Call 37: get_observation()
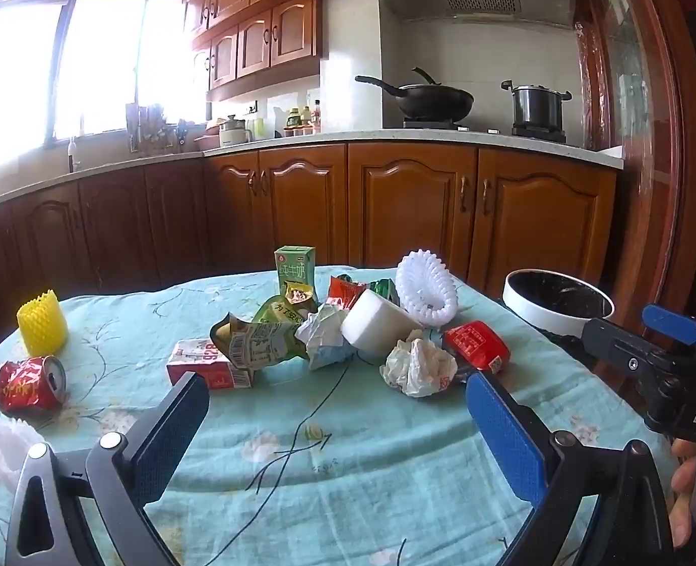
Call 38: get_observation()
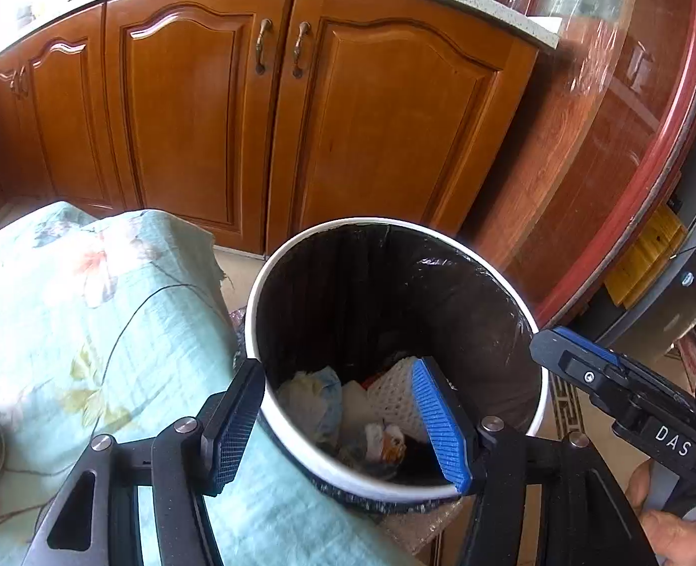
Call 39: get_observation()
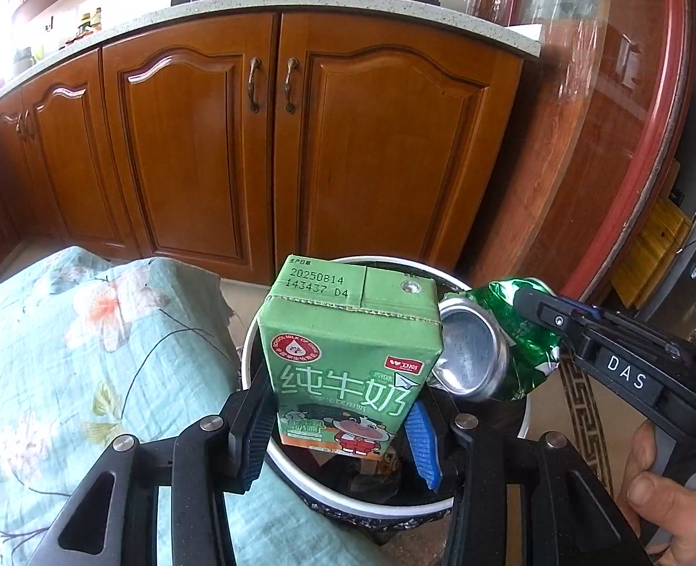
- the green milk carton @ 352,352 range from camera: 8.1cm.
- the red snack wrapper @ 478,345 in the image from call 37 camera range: 30.7cm.
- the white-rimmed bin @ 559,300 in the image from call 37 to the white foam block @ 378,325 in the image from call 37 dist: 44.4cm.
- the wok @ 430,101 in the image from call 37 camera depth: 103.6cm.
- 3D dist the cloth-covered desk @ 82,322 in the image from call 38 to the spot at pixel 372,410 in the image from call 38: 24.3cm.
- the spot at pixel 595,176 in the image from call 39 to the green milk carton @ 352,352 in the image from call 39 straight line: 59.6cm.
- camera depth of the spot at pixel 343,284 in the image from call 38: 25.2cm.
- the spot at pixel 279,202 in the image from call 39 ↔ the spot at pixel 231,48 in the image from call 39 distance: 35.8cm.
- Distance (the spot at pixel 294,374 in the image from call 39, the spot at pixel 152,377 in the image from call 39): 15.8cm.
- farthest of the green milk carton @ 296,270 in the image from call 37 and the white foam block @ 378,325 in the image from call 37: The green milk carton.
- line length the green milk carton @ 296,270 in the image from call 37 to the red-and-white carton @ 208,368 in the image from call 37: 21.5cm.
